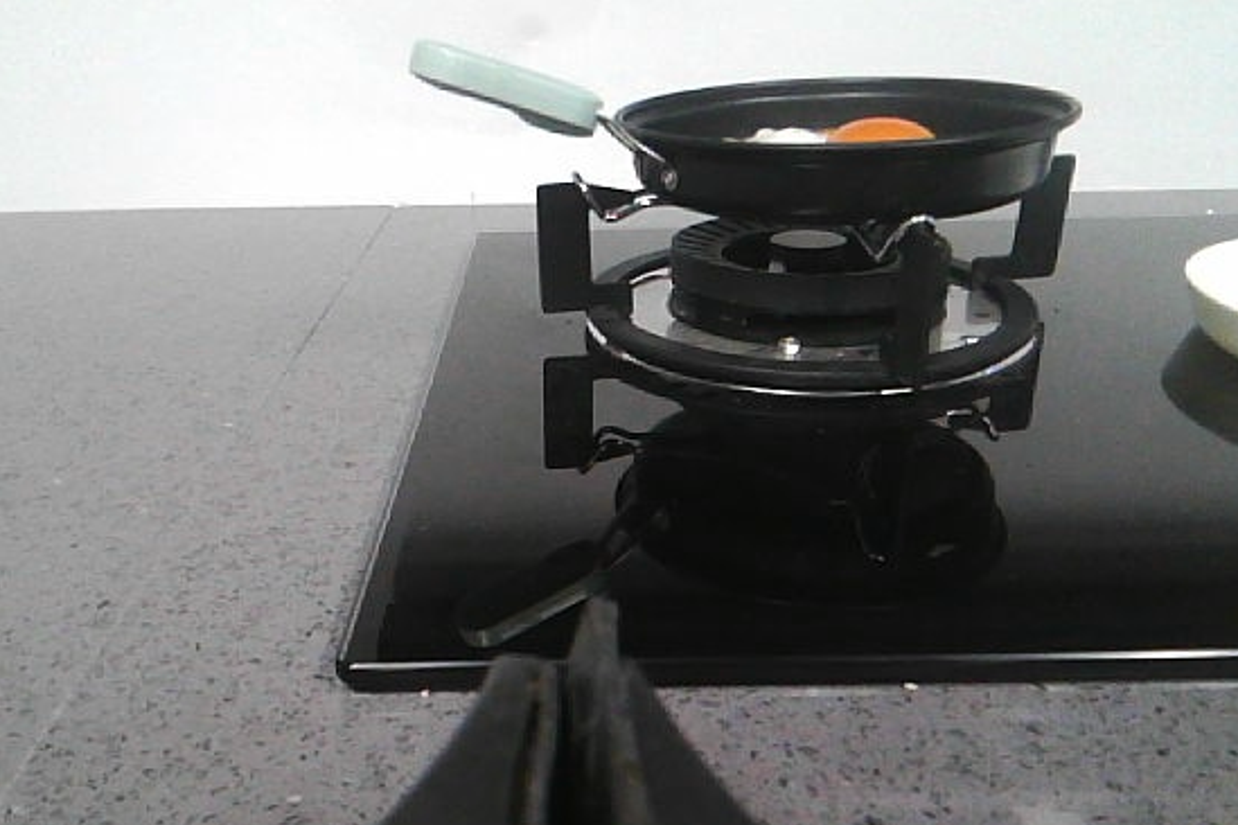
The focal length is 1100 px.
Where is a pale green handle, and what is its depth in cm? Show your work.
Location: (503, 82)
Edge pixels: (412, 58), (600, 120)
Apparent size = √((600 - 412)² + (120 - 58)²) = 198 px
Real size ≈ 6.3 cm
Depth = focal length · real size / apparent size = 1100 · 6.3 / 198 = 35.0 cm
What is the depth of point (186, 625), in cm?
27.1
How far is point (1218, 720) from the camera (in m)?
0.230
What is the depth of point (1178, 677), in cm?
24.2
